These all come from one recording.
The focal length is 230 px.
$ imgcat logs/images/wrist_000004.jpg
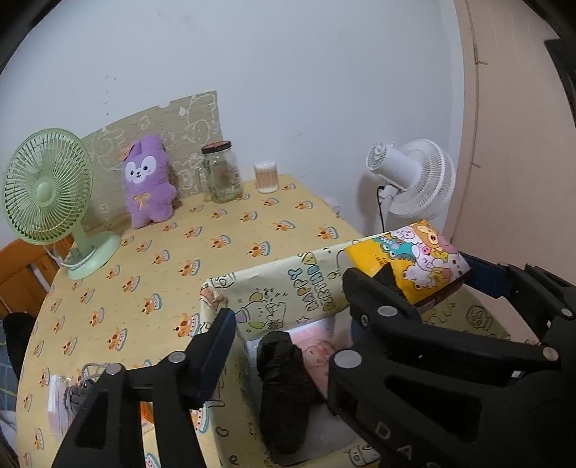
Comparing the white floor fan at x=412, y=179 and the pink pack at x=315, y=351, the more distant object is the white floor fan.
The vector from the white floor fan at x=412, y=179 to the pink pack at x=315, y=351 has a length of 60.3 centimeters.
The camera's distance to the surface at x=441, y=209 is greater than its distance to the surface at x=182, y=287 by 24.8 centimeters.
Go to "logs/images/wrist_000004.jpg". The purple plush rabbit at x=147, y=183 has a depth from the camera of 45.6 centimeters.
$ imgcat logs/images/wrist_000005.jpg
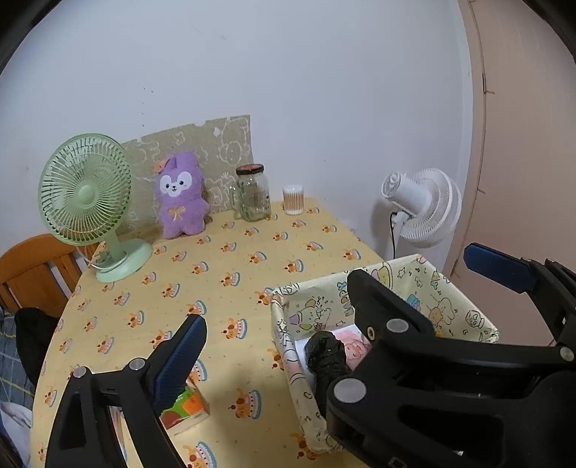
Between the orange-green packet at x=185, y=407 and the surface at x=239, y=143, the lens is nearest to the orange-green packet at x=185, y=407.
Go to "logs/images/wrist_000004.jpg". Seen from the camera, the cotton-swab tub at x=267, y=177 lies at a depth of 54.6 centimeters.
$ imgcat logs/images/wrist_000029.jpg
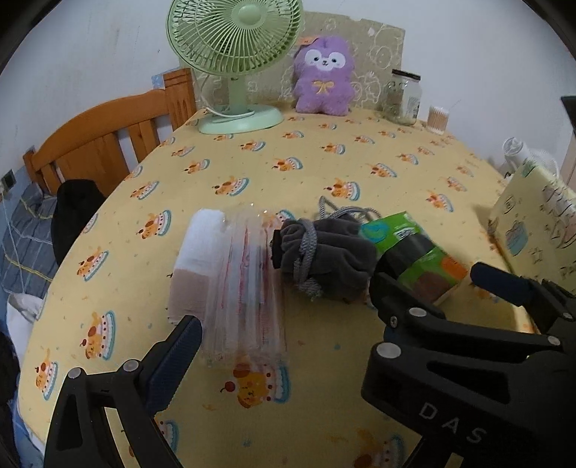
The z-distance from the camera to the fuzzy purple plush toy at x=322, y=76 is 41.4 centimeters.
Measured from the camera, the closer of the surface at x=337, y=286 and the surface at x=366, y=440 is the surface at x=366, y=440.
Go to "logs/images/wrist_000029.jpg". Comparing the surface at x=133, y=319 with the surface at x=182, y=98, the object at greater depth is the surface at x=182, y=98.
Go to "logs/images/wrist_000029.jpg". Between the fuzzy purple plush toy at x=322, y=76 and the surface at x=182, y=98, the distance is 36.0 centimeters.
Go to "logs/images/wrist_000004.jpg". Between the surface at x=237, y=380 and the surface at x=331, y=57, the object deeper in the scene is the surface at x=331, y=57.
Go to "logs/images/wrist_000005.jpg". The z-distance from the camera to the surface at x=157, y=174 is 56.6 centimeters.
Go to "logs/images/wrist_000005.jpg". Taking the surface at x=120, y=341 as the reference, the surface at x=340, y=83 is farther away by 33.4 centimeters.
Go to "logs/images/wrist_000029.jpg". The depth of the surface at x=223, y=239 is 14.8 centimeters.
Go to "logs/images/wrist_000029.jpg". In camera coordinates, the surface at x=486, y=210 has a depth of 21.7 centimeters.
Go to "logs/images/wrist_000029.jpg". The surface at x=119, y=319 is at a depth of 12.0 centimeters.
